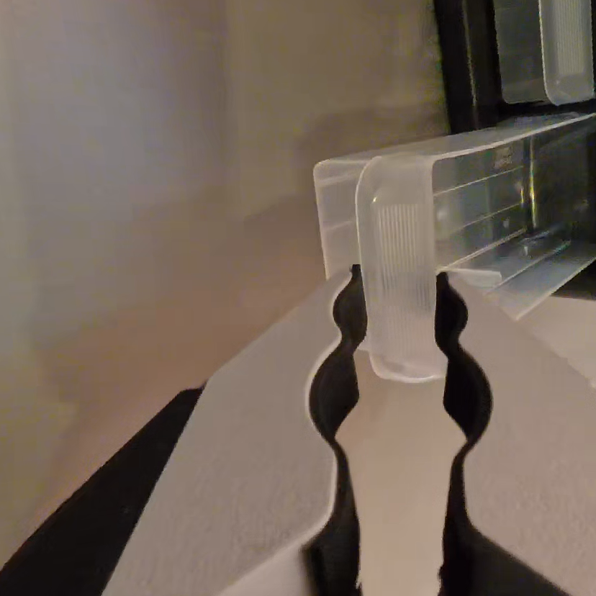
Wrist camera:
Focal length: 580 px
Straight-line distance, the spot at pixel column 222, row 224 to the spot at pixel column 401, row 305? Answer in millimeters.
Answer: 66 mm or so.
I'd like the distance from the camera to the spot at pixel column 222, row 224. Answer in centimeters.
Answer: Somewhere near 17.7 cm.
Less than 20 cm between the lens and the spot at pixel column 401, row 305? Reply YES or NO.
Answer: YES
